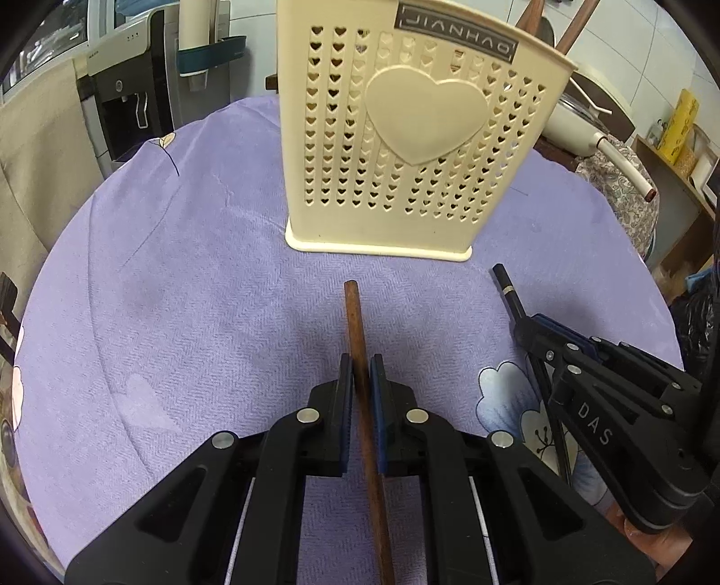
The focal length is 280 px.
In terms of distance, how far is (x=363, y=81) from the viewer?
0.089 meters

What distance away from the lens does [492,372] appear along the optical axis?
14.0cm

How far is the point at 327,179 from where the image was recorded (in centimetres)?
13.7

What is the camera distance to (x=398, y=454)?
0.221 ft

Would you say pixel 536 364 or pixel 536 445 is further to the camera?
pixel 536 364

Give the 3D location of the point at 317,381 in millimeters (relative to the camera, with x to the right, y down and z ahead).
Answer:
(-21, 44, 128)

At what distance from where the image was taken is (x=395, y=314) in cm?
15.5

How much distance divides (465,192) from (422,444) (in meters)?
0.130

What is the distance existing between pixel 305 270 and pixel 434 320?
0.082 m

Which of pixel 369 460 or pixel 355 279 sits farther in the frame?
pixel 355 279

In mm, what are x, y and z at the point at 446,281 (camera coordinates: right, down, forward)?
(56, -6, 174)

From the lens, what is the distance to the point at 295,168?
0.420 feet

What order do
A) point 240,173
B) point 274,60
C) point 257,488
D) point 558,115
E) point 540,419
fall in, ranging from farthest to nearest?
point 274,60 > point 558,115 > point 240,173 > point 540,419 > point 257,488

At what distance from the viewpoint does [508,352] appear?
0.149 metres

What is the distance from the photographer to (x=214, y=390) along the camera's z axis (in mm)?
117

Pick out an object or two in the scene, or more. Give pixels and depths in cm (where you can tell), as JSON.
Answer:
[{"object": "water dispenser", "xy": [131, 90]}, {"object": "brown wooden chopstick", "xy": [356, 324], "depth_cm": 14.1}, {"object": "purple tablecloth", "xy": [180, 293], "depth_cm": 14.3}, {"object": "cream utensil holder", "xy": [405, 149], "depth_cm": 11.8}]

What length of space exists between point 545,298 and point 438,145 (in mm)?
143

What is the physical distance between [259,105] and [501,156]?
0.338 metres
